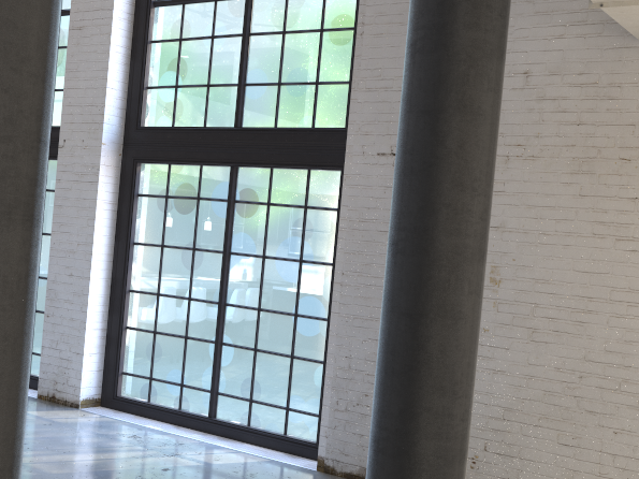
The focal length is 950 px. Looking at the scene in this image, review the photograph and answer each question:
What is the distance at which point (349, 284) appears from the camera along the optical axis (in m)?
6.79

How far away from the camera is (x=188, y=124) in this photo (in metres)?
8.09

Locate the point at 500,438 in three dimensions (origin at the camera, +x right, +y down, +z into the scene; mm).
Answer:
(1152, 1269, 6136)

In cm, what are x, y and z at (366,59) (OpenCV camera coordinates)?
(33, -127, 681)

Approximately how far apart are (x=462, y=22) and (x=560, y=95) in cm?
140

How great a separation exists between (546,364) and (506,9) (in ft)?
7.36

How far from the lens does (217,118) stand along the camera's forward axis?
26.0 ft

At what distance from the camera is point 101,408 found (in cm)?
833

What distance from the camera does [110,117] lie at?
27.1ft

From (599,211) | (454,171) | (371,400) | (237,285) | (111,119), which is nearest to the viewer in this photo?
(454,171)

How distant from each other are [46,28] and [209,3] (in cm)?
571

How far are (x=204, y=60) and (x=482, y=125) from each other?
3688 mm

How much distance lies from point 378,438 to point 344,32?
3.47m

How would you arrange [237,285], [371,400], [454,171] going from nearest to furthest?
[454,171] < [371,400] < [237,285]

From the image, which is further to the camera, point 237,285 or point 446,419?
point 237,285

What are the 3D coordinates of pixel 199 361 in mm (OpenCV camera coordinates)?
(-1006, 1020, 7902)

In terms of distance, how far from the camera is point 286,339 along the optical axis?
24.4 ft

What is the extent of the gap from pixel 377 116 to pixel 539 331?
1.87m

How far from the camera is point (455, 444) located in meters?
4.96

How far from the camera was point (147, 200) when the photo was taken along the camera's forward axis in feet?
27.2

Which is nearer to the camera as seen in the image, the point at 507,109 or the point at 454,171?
the point at 454,171

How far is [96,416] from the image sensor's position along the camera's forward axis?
795 cm

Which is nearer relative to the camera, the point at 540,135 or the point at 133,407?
the point at 540,135
